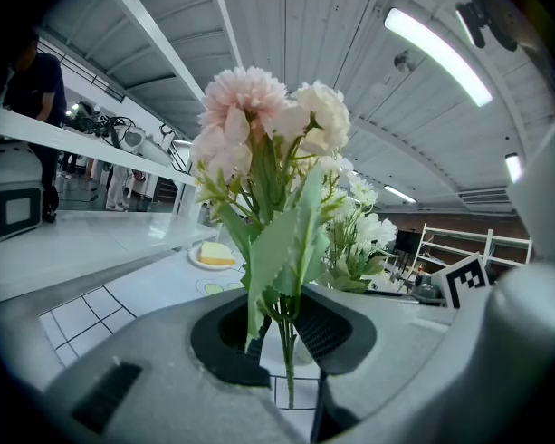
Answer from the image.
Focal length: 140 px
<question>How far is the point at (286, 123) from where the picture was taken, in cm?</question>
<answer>Approximately 7.8 centimeters</answer>
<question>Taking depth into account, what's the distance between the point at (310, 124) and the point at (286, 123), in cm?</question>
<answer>Approximately 1.6 centimeters</answer>
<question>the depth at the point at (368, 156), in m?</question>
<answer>Approximately 2.547 meters</answer>
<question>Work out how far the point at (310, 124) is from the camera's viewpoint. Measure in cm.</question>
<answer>Approximately 7.9 centimeters</answer>
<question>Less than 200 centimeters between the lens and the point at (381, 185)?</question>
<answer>No</answer>
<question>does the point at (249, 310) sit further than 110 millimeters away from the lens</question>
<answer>No</answer>
